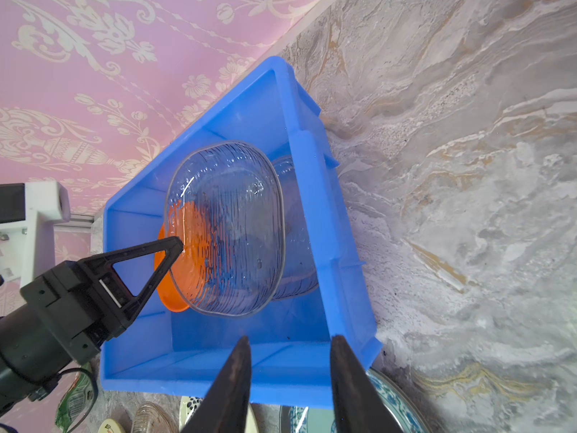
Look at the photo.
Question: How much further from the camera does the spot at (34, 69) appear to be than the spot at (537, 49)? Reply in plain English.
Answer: About 5.7 inches further away.

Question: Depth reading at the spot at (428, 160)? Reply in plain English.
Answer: Roughly 8.4 inches from the viewpoint.

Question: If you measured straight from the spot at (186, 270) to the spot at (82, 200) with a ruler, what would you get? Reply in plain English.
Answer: About 23.6 inches.

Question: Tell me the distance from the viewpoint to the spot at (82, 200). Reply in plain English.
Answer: The depth is 25.5 inches.

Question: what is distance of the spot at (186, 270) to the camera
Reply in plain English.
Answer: Around 10.1 inches.

